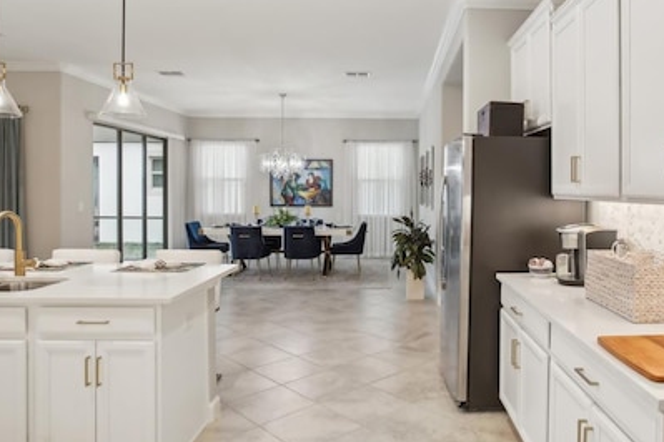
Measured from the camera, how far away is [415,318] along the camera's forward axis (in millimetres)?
5599

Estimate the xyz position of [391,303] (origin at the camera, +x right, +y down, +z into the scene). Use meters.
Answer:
(0.74, 0.97, 6.35)

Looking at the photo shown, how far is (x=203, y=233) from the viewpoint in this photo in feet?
29.1

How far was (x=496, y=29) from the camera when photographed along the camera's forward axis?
12.6 ft

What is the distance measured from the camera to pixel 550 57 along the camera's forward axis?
2879 mm

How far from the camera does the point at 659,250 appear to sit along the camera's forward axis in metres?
2.34

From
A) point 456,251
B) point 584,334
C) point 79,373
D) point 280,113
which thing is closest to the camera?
point 584,334

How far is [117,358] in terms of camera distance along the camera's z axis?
2.71 metres

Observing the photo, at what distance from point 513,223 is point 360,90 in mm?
5042

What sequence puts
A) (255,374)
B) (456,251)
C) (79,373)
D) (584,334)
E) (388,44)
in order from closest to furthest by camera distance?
(584,334), (79,373), (456,251), (255,374), (388,44)

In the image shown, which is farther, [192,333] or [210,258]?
[210,258]

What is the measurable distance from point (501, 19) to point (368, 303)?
3690 millimetres

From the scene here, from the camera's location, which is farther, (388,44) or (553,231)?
(388,44)

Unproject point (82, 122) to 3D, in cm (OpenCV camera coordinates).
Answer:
(-302, -124, 695)

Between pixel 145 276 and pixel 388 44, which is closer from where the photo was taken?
pixel 145 276

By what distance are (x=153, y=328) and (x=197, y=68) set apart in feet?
15.5

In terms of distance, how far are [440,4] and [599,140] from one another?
2.23 m

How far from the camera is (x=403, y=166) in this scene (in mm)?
10122

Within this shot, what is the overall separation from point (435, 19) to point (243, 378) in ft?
10.6

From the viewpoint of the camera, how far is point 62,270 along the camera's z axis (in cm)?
372

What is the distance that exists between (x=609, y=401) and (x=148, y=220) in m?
8.80

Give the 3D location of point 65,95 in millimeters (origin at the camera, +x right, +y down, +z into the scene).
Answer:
(-3042, -1479, 6579)

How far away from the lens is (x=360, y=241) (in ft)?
27.7
